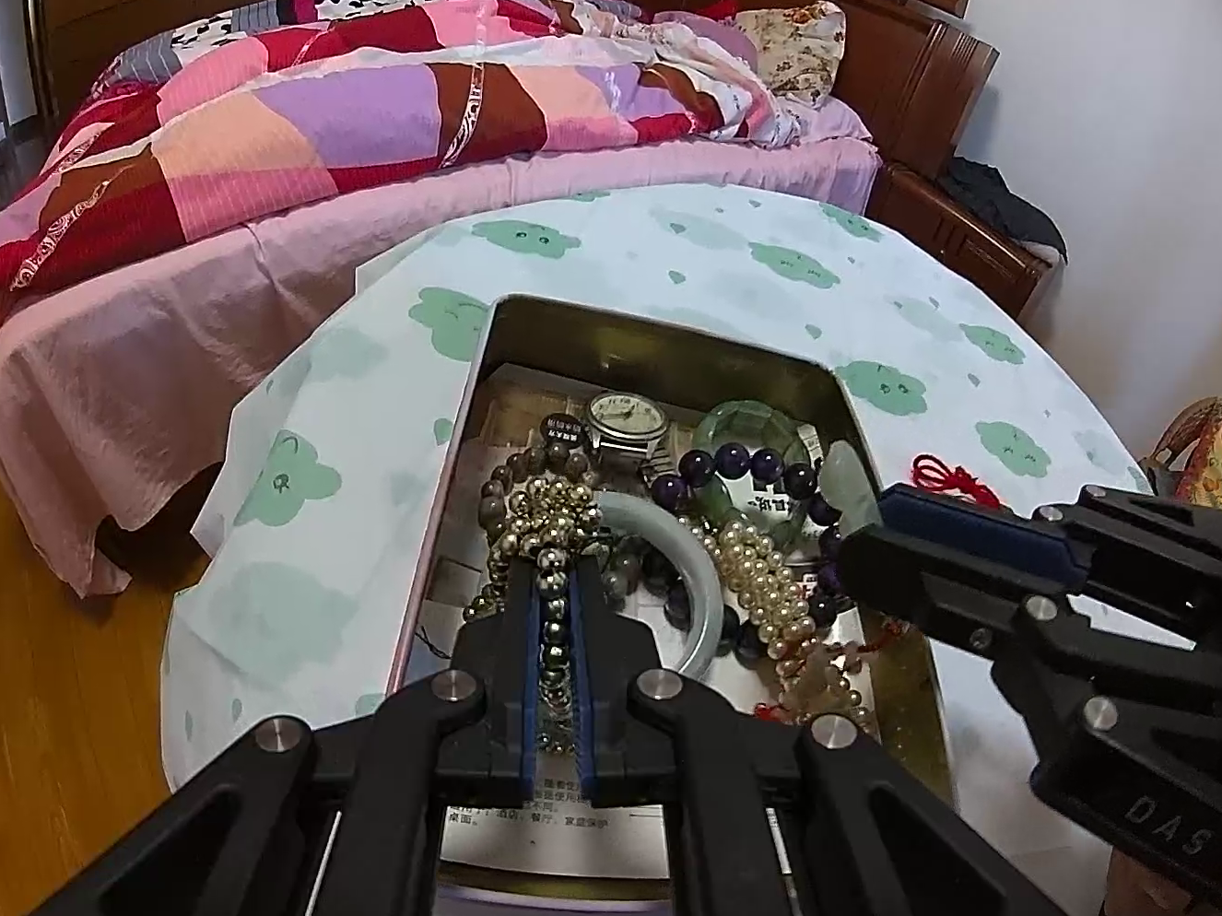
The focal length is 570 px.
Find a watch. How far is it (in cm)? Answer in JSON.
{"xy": [625, 425], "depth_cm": 21.6}
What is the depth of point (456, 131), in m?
0.723
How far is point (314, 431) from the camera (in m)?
0.210
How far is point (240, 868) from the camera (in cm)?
4.1
